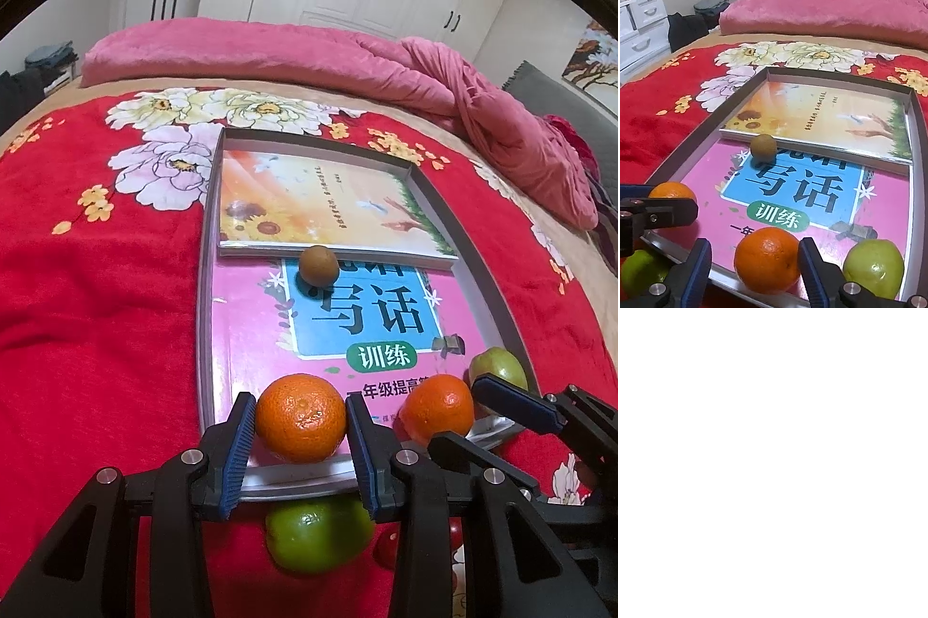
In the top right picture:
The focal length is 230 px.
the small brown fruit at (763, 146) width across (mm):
25
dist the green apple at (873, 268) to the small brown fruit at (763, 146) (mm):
144
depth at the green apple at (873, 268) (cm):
10.5
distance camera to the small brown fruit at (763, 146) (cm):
21.2
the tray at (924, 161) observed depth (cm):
17.4
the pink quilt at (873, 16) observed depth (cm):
46.2
